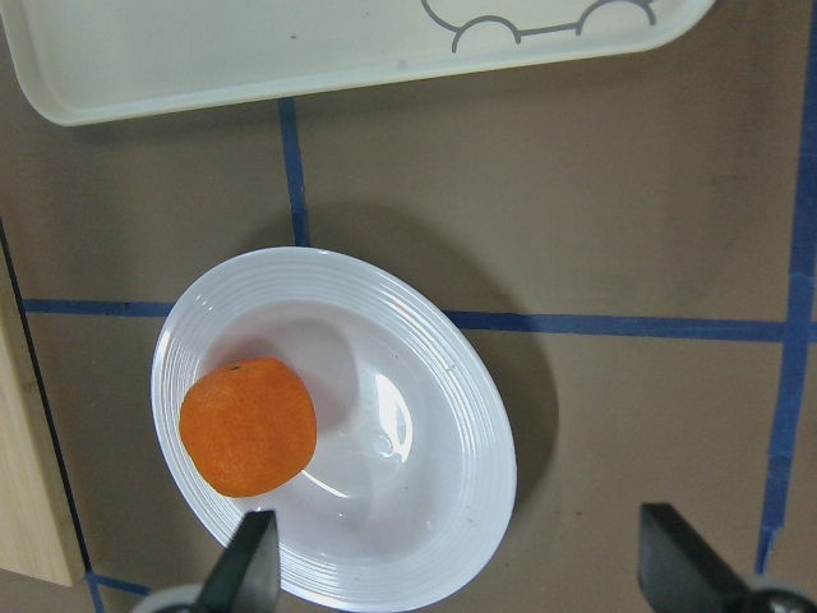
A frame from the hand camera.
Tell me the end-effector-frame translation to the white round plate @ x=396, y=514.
21 mm left / 85 mm down / 182 mm forward
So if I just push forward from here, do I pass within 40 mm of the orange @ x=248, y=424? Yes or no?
no
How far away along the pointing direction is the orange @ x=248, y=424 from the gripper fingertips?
142 mm
